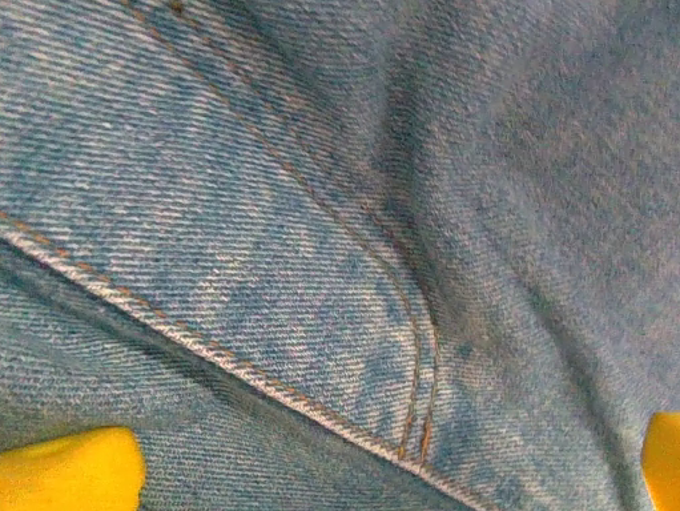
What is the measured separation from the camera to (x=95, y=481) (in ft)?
0.28

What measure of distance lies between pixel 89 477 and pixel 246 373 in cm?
2.8

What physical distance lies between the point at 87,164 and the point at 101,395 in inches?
1.46

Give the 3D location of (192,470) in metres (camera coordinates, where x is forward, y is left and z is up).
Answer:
(0.100, 0.028, -0.040)

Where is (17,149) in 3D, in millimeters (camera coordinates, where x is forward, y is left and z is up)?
(79, 47, 15)

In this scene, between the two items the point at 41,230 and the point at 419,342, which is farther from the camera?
the point at 419,342

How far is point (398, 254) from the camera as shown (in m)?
0.11

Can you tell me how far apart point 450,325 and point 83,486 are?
0.07m

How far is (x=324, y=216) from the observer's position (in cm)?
9.9

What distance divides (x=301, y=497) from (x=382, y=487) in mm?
17

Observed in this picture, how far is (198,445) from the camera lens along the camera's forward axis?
100 millimetres

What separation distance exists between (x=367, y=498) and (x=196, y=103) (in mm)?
88

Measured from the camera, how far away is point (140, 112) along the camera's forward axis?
0.278 ft

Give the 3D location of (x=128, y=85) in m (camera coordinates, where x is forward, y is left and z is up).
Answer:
(0.084, 0.033, 0.027)

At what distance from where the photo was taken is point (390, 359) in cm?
10.5

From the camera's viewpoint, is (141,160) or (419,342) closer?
(141,160)

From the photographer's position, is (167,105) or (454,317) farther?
(454,317)

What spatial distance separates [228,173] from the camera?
0.09 m

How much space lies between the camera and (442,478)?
0.364 feet

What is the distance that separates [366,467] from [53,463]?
5.7 cm

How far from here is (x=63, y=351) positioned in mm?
84
